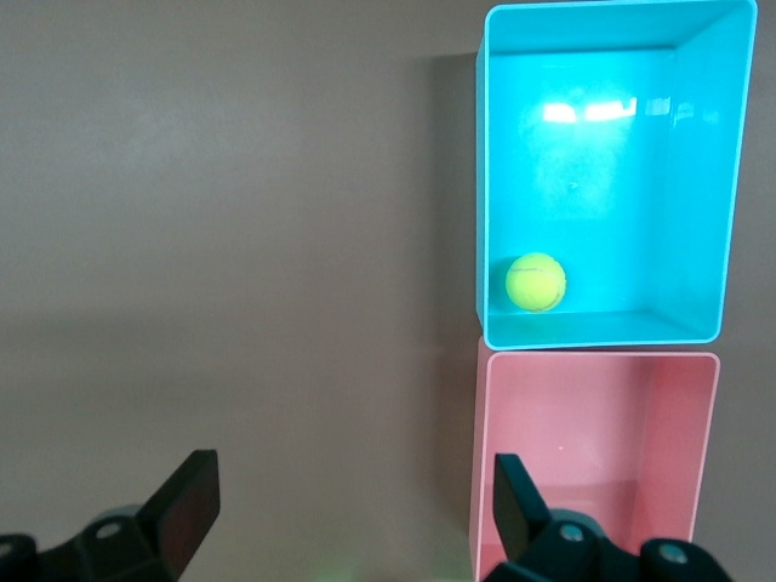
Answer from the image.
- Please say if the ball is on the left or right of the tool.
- right
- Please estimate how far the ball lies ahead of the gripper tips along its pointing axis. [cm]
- 34.5 cm
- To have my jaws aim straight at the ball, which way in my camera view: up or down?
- up
